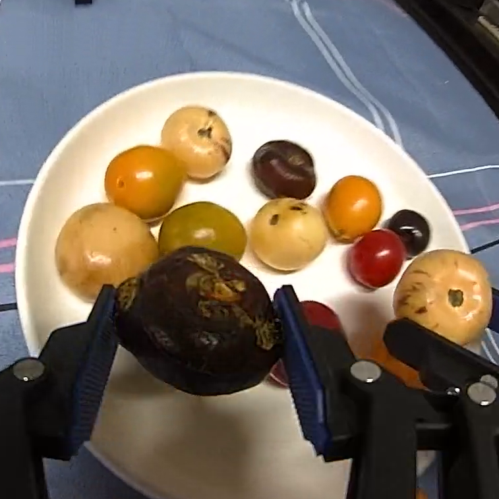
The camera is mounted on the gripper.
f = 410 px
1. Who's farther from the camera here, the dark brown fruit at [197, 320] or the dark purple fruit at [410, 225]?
The dark purple fruit is the farther one.
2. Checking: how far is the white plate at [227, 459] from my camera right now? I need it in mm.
145 millimeters.
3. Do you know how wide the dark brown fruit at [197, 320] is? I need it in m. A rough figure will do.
Looks like 0.04 meters.
